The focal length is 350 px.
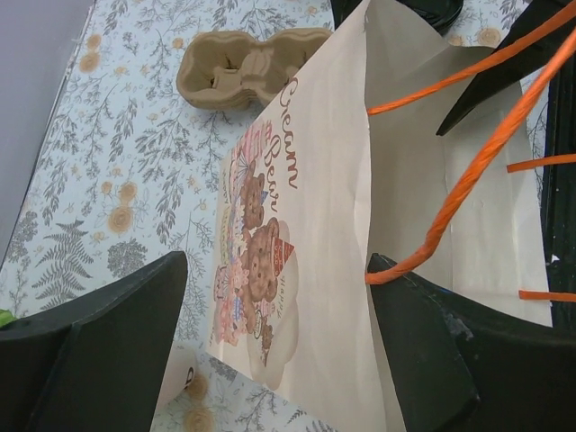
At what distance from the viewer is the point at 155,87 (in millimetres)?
543

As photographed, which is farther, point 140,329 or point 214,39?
point 214,39

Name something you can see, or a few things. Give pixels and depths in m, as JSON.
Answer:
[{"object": "bag", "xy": [310, 207], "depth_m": 0.184}, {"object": "printed wall", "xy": [306, 226], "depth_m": 0.186}]

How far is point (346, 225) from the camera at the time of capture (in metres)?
0.154

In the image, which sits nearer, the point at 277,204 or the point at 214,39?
the point at 277,204

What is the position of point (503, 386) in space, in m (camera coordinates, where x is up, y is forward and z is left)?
(-0.029, 0.061, -0.039)

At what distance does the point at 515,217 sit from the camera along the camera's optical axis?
0.215 meters

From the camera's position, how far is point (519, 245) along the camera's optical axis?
212 millimetres

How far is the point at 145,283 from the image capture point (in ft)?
0.345

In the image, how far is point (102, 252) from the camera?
0.496 meters

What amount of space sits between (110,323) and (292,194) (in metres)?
0.136

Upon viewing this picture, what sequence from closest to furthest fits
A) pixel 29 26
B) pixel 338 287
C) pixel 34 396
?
pixel 34 396, pixel 338 287, pixel 29 26

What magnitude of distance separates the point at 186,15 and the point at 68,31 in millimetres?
221

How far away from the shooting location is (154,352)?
11.2 cm

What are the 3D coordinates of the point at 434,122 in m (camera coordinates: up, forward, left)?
(0.066, 0.241, -0.105)

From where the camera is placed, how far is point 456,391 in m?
0.076

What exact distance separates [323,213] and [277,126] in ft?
0.323
